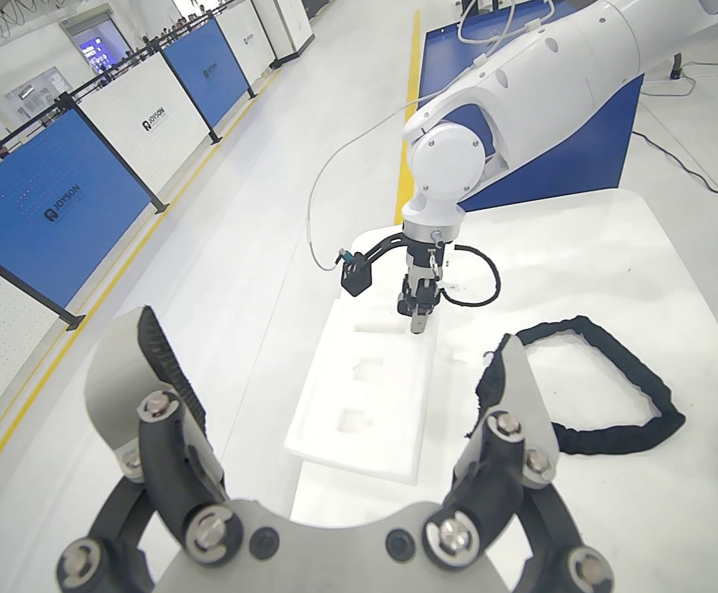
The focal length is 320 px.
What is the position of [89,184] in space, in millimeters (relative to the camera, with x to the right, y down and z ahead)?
(-2300, -968, 2550)

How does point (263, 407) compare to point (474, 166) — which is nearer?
point (474, 166)

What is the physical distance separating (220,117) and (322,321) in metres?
4.018

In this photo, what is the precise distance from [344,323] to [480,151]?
365 mm

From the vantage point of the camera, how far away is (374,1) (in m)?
5.852

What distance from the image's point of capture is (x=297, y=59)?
5.349 m

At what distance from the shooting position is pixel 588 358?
467 mm

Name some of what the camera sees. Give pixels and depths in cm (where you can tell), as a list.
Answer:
- small white tag [445,284]
- blue panel [55,216]: 227.4 cm
- white panel [153,121]: 323.1 cm

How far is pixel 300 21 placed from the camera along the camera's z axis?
5663 mm

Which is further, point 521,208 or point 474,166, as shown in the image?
point 521,208

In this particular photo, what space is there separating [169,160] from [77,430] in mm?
2930

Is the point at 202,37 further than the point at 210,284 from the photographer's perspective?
Yes

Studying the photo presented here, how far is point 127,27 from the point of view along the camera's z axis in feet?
15.653

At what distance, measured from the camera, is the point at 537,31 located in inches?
12.22

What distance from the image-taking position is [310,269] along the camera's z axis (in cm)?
180.5

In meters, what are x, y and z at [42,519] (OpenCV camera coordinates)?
(-1.523, 1.069, 1.252)

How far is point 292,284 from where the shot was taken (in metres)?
1.779

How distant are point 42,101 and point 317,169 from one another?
4.215 metres
